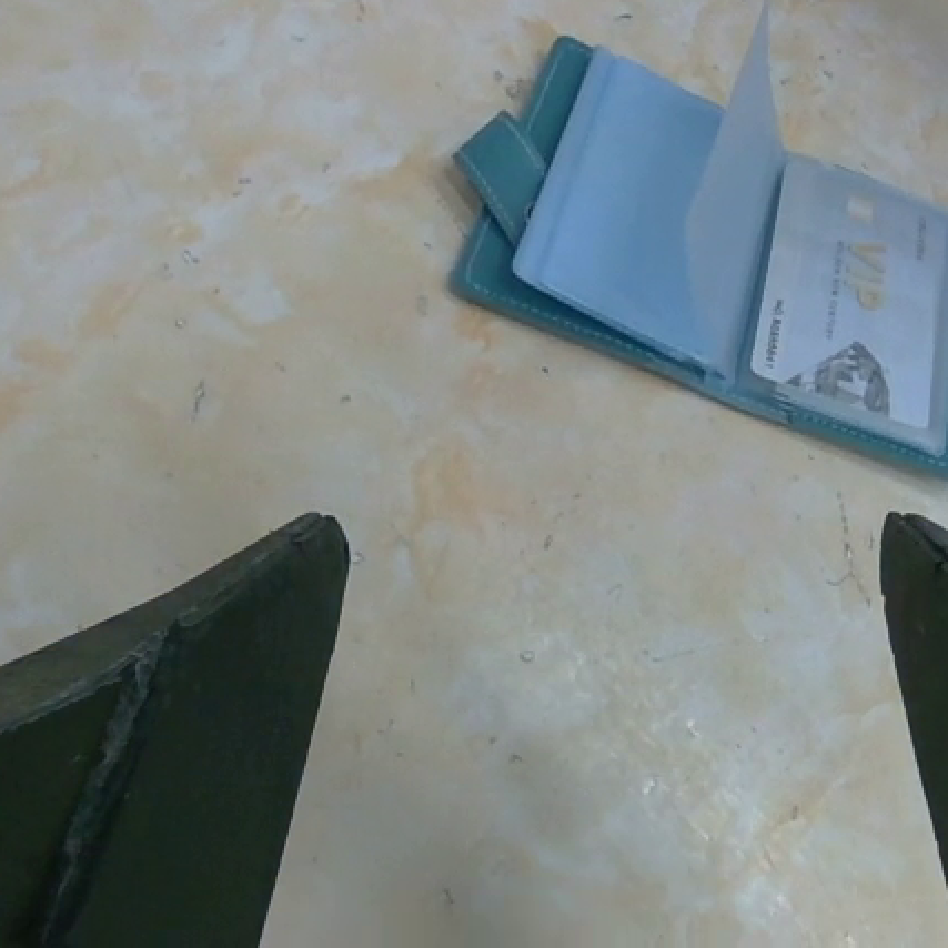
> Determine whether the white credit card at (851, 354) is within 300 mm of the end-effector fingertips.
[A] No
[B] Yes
B
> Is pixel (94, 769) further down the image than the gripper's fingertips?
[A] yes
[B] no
A
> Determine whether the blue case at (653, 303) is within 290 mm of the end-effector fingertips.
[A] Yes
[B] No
A
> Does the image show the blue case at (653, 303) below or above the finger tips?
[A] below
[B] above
B
